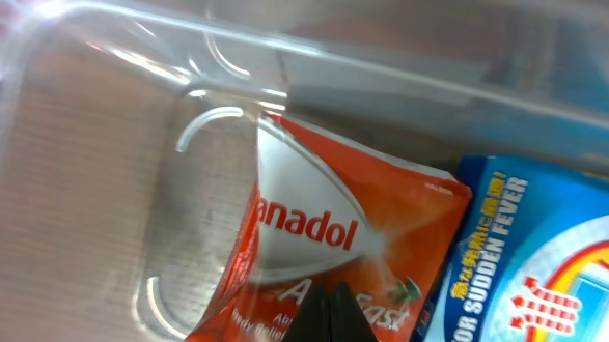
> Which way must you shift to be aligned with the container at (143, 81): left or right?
left
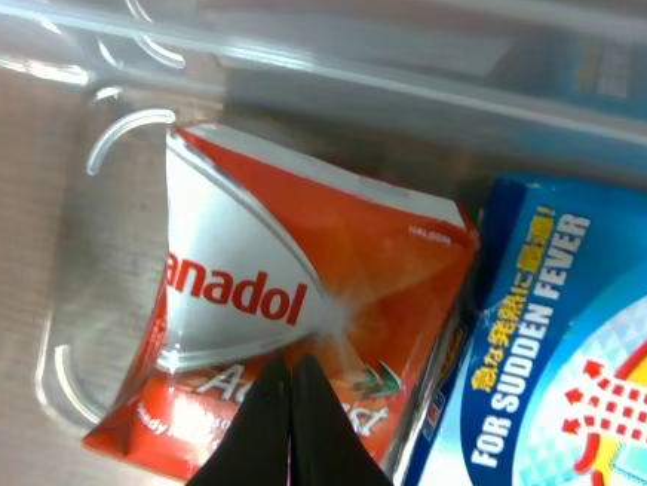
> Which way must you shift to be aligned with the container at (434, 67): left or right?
right
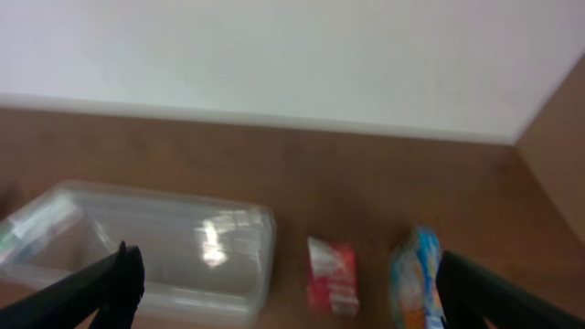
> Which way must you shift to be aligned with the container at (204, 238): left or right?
left
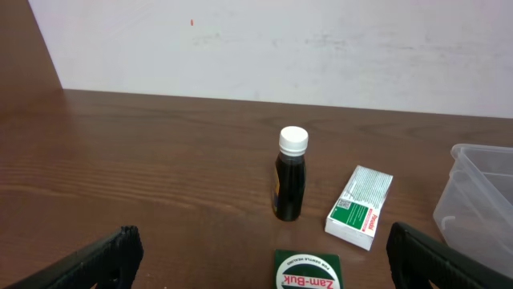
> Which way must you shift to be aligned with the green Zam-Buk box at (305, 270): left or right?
right
